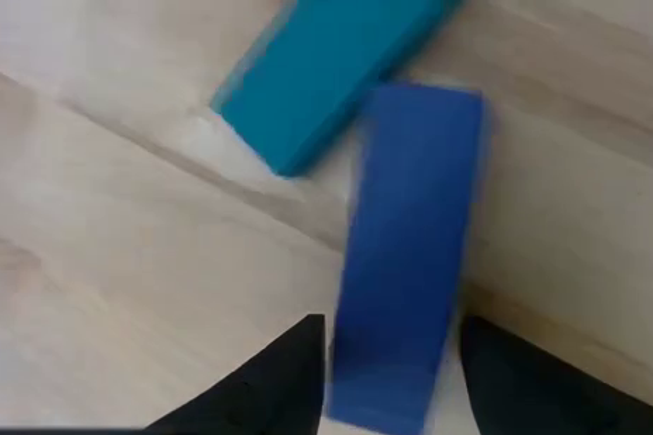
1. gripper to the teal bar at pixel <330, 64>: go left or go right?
left
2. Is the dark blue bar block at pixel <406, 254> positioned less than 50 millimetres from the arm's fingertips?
yes
